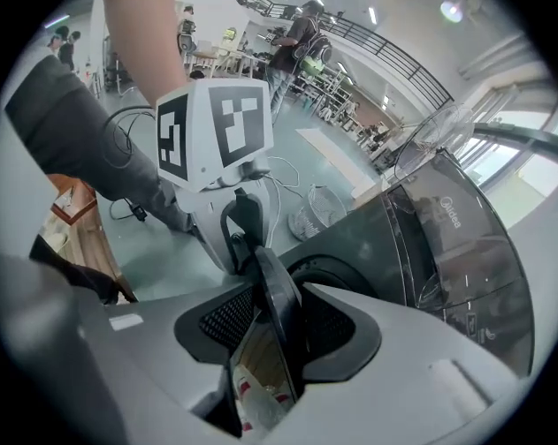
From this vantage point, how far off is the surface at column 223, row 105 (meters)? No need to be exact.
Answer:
The camera is 0.06 m from the surface at column 223, row 105.
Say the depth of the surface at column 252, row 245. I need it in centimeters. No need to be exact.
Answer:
19 cm from the camera.
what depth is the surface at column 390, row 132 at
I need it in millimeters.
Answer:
It's roughly 2817 mm from the lens.
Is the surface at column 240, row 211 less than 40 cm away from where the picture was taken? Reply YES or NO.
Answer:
YES
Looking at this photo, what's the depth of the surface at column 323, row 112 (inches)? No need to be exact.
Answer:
The camera is 123 in from the surface at column 323, row 112.
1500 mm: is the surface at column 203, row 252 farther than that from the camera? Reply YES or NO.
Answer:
NO
